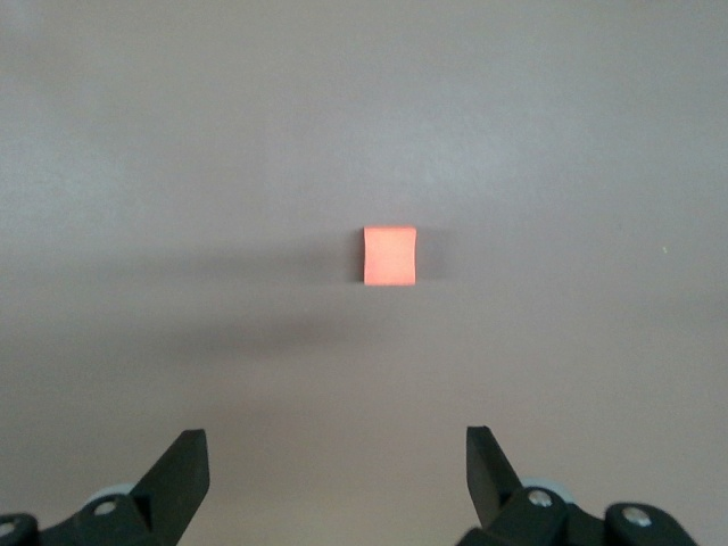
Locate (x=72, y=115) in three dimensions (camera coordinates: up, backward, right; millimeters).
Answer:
(193, -528, -357)

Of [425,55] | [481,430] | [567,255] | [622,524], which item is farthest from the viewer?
[567,255]

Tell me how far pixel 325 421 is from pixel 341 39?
47.8cm

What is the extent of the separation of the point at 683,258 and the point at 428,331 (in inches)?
12.97

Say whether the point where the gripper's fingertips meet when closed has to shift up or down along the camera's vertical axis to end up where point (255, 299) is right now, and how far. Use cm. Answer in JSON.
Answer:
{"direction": "up", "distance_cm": 2.8}

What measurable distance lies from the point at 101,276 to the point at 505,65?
563 mm

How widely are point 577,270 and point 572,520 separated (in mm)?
501

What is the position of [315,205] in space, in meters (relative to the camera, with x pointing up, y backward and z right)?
(0.085, -0.542, -0.063)

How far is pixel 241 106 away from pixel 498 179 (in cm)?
32.1

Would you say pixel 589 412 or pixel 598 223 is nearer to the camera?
pixel 598 223

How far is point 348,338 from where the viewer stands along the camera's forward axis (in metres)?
0.570

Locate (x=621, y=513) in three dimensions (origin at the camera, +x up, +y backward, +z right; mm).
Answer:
(-53, -98, 57)

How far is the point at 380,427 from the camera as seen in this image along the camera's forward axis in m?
0.589

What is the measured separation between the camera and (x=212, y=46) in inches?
20.15

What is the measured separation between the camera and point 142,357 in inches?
22.83

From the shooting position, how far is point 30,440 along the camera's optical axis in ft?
1.969

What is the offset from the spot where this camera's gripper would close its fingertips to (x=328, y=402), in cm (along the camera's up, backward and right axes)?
(-10.9, -42.1, -4.1)

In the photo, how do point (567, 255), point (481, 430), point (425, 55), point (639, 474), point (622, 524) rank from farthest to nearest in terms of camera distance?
1. point (639, 474)
2. point (567, 255)
3. point (425, 55)
4. point (481, 430)
5. point (622, 524)

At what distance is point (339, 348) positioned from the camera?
572mm

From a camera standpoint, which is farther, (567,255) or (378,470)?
(378,470)

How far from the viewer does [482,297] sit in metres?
0.557

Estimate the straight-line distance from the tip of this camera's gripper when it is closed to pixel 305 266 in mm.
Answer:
404

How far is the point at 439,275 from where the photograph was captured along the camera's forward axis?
554mm

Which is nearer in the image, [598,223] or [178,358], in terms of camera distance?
[598,223]

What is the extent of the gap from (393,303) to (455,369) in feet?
0.395

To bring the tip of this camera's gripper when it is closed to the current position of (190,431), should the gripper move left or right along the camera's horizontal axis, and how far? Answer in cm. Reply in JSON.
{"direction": "left", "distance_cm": 5.2}

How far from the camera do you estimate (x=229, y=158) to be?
53.3 centimetres
